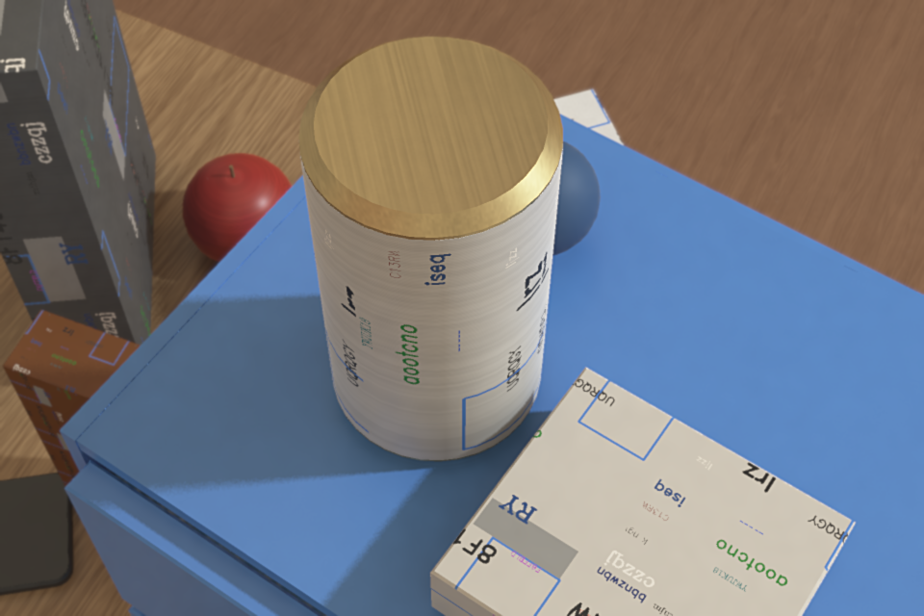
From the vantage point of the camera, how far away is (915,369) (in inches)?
17.61

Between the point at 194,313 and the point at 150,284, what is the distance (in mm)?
516

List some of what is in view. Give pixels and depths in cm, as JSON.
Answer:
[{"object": "box", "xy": [635, 524], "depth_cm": 38.8}]

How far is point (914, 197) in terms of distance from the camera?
5.935 feet

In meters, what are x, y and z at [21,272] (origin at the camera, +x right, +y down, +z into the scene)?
(-0.256, -0.020, 0.809)

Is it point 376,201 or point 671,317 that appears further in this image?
point 671,317

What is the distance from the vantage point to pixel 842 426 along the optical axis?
435mm

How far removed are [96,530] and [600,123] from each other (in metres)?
0.423

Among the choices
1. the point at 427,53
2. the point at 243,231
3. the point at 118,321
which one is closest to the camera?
the point at 427,53

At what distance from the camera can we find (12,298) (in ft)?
3.144

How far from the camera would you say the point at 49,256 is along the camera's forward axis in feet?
2.619

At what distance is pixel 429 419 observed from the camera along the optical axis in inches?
15.82

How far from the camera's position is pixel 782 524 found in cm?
38.8

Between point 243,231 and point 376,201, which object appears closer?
point 376,201

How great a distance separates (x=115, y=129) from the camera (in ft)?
2.868

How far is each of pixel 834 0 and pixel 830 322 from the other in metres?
1.670

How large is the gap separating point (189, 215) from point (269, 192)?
0.057m

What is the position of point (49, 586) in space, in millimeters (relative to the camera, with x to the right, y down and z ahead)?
(-248, 168, 838)
